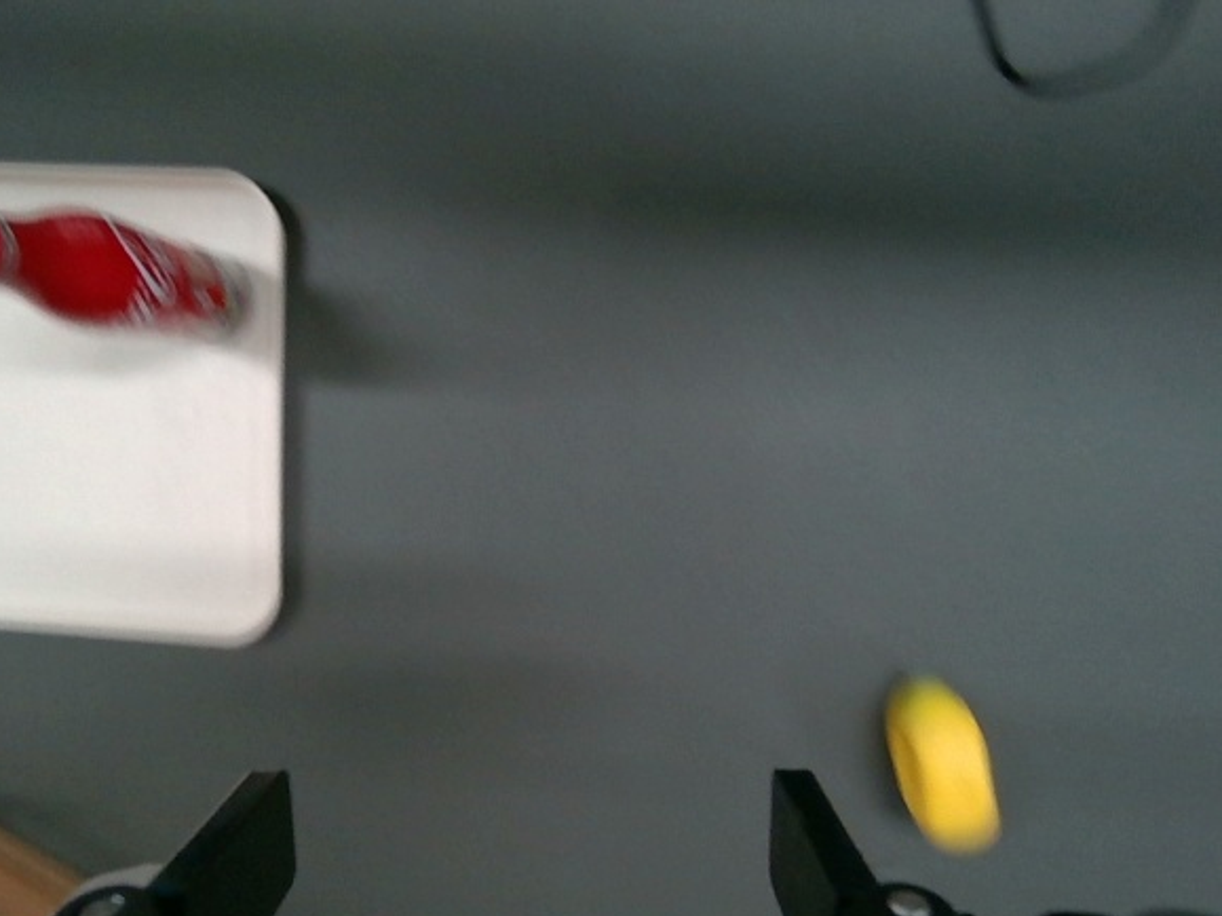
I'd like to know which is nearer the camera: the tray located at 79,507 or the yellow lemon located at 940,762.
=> The yellow lemon.
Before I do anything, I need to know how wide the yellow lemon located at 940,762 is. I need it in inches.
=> That'd be about 1.9 in.
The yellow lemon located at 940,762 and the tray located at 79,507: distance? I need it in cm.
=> I'd say 50.1 cm.
